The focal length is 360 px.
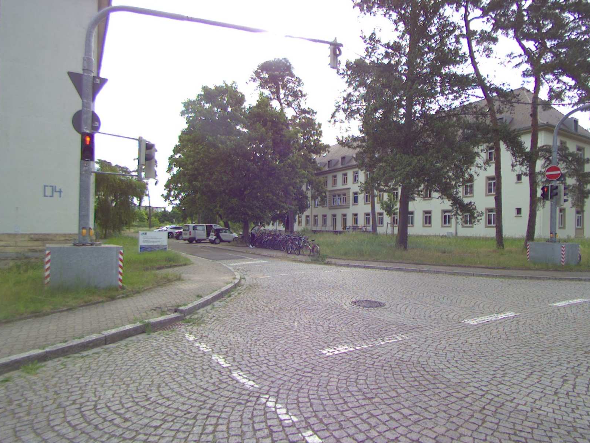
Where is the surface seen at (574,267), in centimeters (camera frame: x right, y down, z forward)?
(1095, 173, 1420)

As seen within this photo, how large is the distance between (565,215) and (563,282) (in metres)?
37.3

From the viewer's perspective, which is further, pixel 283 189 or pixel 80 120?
pixel 283 189

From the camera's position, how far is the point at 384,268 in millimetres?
13279

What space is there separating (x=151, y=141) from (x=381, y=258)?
36.2 ft

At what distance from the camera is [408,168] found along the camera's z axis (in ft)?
51.3

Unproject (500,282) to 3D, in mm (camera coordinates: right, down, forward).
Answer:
(5869, 1677, 10341)

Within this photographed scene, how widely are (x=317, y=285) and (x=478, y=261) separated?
29.8 feet

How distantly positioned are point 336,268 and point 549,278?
6.81 m

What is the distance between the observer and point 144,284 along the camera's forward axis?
8.54m

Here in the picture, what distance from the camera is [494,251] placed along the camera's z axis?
19.2 meters

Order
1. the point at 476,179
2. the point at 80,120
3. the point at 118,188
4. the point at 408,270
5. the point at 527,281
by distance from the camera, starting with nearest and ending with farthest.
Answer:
the point at 80,120 → the point at 527,281 → the point at 408,270 → the point at 118,188 → the point at 476,179

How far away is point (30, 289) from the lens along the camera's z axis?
666cm

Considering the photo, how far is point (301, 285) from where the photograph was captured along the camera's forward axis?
9.51 m

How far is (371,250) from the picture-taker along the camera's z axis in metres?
18.6

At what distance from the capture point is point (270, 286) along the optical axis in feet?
31.2

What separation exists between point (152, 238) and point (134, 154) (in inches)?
377

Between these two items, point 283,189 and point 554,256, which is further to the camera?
point 283,189

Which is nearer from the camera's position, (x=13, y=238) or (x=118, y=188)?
(x=13, y=238)

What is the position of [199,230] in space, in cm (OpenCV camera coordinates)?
(-980, 85, 3713)

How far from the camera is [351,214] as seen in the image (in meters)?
62.4

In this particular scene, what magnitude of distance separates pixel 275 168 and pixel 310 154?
134ft

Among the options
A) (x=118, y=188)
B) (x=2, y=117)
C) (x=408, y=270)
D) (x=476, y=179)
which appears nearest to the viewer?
(x=408, y=270)
